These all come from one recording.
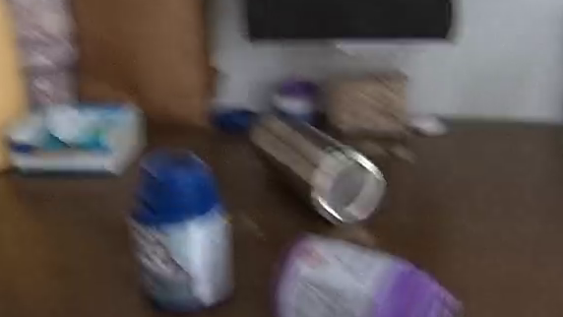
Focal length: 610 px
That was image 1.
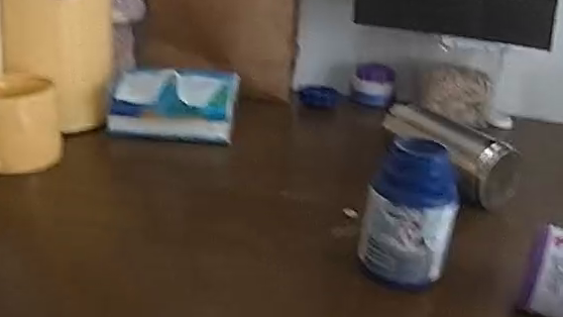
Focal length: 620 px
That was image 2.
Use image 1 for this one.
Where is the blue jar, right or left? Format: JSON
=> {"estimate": "left"}
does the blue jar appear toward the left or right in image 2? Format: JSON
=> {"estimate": "right"}
